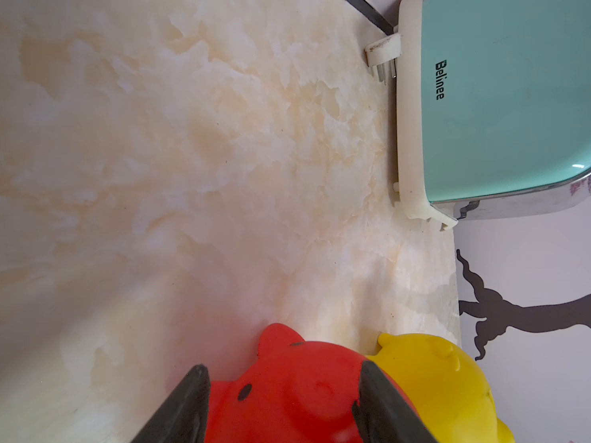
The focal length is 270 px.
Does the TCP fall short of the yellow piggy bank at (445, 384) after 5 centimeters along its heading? Yes.
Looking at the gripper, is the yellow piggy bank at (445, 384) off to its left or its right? Easy: right.
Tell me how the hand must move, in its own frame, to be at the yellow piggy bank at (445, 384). It's 13.4 centimeters to the right, 11.7 centimeters down and 7.8 centimeters forward in the gripper's frame.
